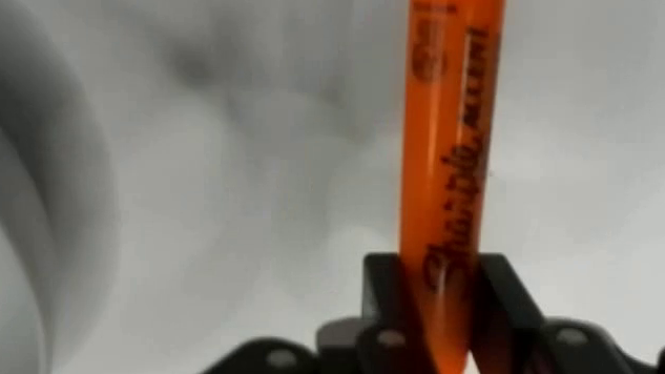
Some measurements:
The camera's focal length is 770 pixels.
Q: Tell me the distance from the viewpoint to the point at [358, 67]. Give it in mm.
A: 225
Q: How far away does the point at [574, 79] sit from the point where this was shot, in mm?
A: 228
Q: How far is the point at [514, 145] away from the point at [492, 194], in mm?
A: 17
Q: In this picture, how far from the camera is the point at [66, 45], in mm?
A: 221
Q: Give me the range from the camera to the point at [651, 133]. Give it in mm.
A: 235
